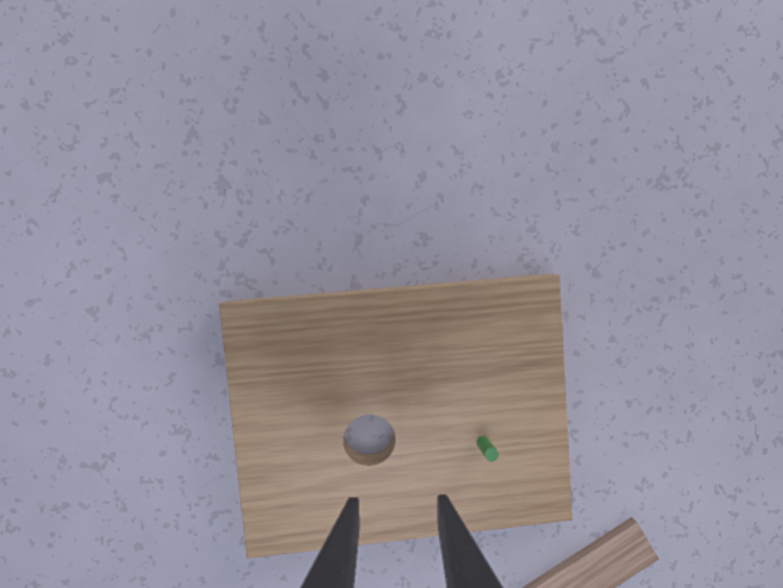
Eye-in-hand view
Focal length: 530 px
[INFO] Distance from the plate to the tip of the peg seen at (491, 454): 0.012 metres
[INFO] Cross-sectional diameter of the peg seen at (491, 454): 0.005 metres
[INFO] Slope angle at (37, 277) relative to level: 0 deg
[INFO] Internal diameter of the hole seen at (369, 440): 0.019 metres
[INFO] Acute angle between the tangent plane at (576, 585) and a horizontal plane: 0 deg
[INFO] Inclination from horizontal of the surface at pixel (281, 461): 0 deg
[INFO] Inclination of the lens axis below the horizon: 84 deg
